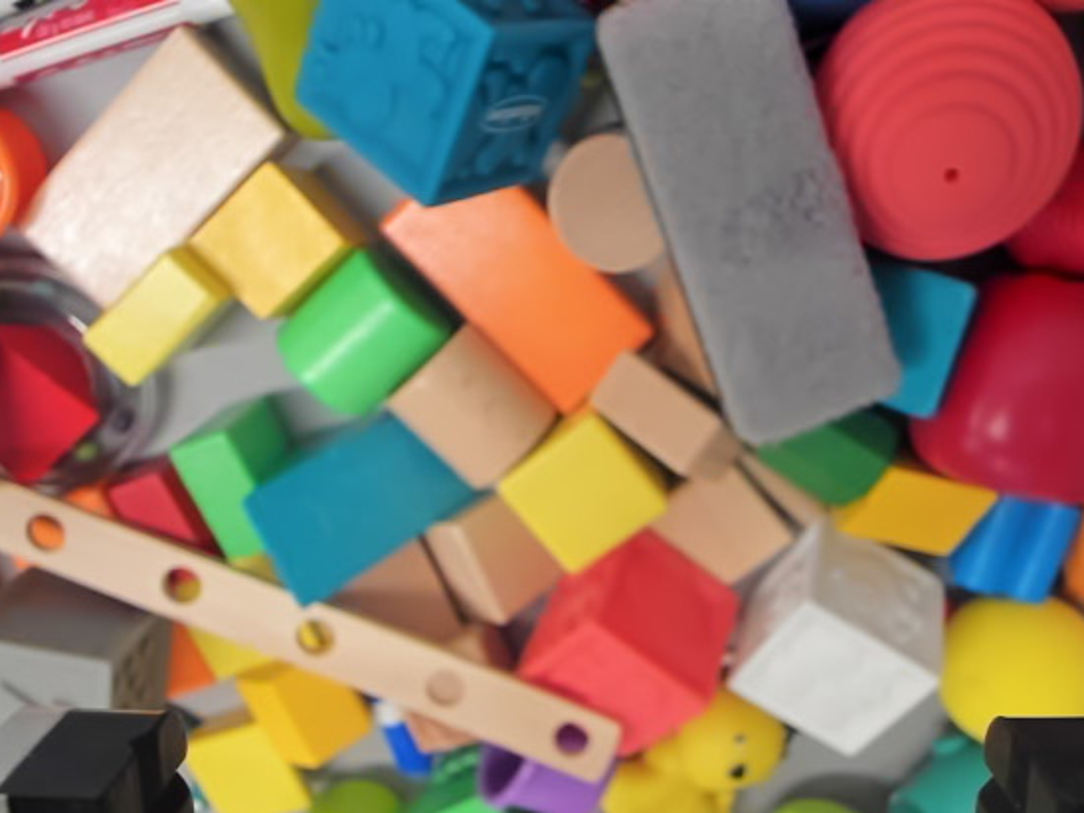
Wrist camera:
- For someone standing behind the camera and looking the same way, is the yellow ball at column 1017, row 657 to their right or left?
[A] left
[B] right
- [B]
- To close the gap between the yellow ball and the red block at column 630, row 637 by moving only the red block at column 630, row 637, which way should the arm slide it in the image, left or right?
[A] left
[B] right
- [B]
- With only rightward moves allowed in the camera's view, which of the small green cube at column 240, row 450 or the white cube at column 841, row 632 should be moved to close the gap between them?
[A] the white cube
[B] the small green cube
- [B]
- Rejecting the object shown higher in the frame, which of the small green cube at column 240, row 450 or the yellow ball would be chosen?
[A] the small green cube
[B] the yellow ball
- [B]
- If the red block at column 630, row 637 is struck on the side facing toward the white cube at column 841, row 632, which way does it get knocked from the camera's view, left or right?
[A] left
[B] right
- [A]
